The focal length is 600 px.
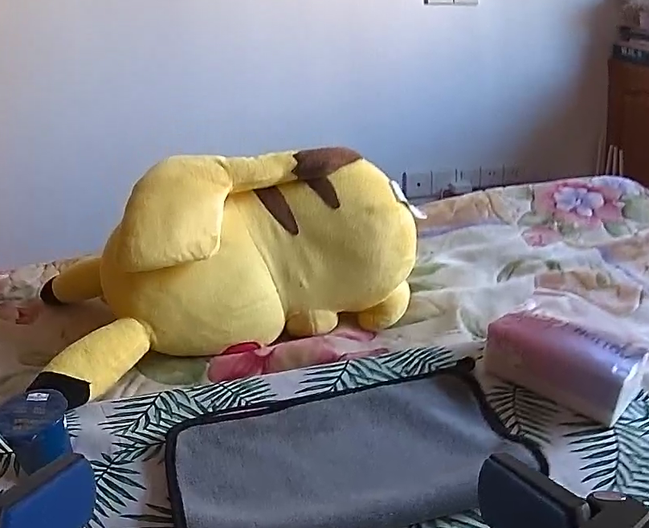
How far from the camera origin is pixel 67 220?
1.594m

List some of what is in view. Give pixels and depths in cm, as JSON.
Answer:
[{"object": "grey towel", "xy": [333, 463], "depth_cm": 46.4}, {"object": "blue cup", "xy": [34, 423], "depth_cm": 43.6}, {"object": "big yellow plush toy", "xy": [261, 262], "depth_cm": 66.8}, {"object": "pink tissue pack", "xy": [566, 362], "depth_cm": 51.6}]

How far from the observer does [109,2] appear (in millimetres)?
1393

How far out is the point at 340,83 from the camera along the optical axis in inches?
63.71

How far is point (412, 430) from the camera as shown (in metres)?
0.497

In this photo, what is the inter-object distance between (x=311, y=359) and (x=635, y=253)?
574 mm

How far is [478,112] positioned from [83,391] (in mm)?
1489

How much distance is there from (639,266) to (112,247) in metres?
0.750

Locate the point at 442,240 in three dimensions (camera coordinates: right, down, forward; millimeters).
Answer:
(185, -38, 934)

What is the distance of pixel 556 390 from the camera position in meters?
0.529

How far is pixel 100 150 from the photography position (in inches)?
60.77

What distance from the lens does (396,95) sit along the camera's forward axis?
1.665m

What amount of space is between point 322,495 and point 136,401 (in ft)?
0.772

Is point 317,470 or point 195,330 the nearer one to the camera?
point 317,470

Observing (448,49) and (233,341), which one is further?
(448,49)

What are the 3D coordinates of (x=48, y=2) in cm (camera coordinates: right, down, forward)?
(-70.7, -70.7, 134.8)

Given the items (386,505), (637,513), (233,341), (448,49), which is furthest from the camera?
(448,49)

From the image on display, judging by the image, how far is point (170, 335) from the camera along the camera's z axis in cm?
63.4
